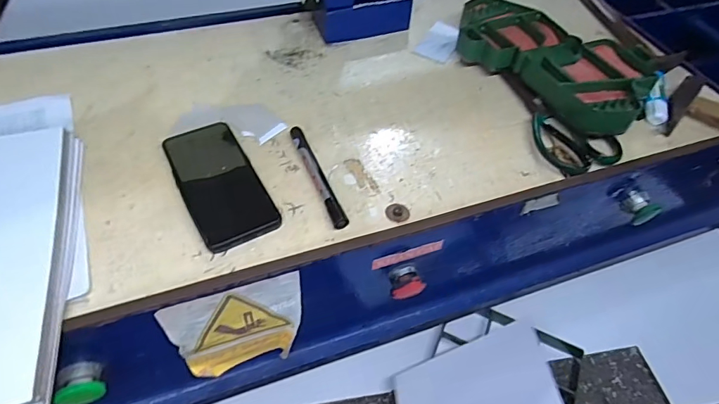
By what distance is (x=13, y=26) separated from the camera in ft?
4.25

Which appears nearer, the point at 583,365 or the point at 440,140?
the point at 440,140

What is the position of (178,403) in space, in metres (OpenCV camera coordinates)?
(-0.208, 0.232, 0.523)

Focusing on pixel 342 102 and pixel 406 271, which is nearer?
pixel 406 271

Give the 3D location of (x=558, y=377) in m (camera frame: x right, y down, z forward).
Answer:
(0.300, 0.264, 0.685)

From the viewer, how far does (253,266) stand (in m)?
0.41

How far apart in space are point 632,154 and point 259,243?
1.435 feet

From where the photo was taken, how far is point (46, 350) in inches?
13.32

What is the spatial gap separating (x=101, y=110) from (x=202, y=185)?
0.617 feet

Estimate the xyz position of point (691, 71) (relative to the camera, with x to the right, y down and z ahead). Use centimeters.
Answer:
(47.1, -18.5, 64.4)

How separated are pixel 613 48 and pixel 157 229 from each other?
0.61 m

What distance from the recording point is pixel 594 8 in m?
0.73

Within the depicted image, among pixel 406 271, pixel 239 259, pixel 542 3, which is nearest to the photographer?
pixel 239 259

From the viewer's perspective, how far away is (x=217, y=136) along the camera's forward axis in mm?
502

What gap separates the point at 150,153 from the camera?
50.1cm

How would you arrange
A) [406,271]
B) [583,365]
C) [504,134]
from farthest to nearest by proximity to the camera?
[583,365], [504,134], [406,271]

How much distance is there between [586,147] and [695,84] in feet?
0.72

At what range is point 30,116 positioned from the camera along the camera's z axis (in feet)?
1.71

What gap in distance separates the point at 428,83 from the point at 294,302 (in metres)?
0.33

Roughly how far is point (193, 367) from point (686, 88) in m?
0.69

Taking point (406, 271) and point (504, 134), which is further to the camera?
point (504, 134)

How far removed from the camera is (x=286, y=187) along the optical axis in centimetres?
48.4

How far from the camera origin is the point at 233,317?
447mm
